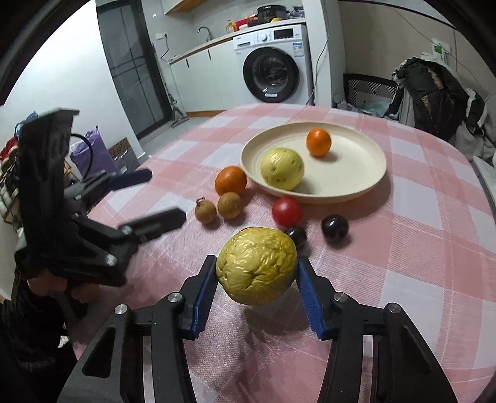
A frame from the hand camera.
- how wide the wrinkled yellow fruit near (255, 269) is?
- The estimated width of the wrinkled yellow fruit near (255, 269) is 0.045 m.
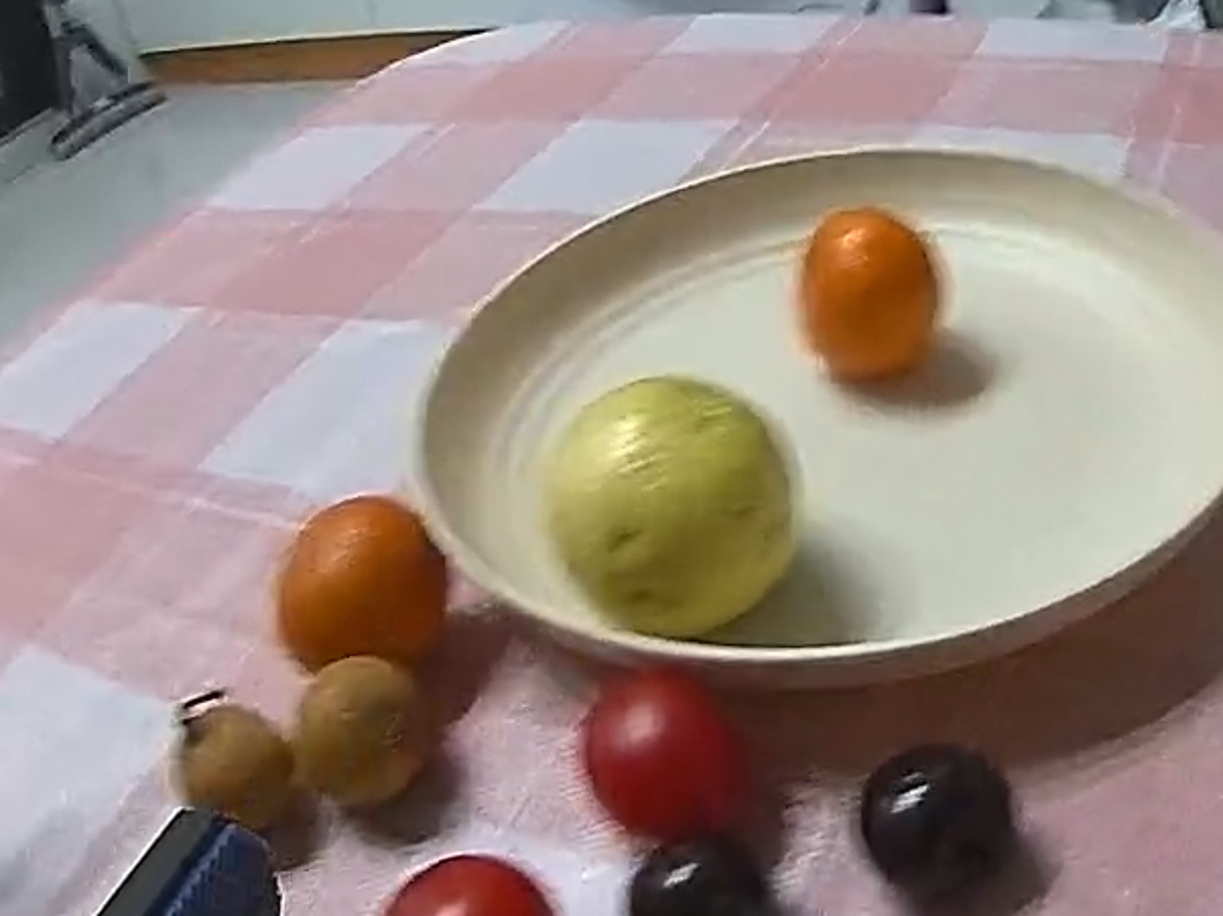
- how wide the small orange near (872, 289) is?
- The estimated width of the small orange near (872, 289) is 0.033 m.
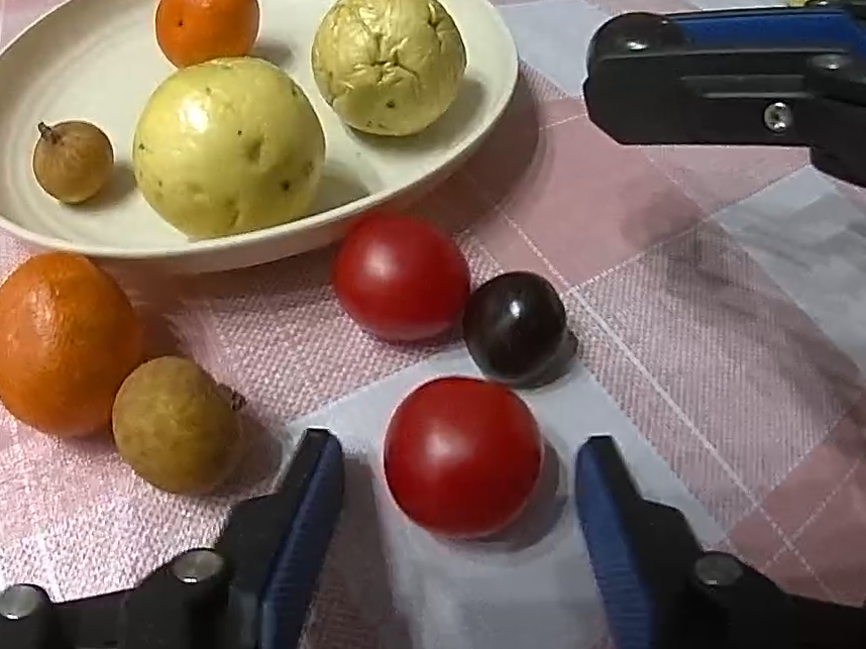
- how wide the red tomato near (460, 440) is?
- The estimated width of the red tomato near (460, 440) is 0.030 m.
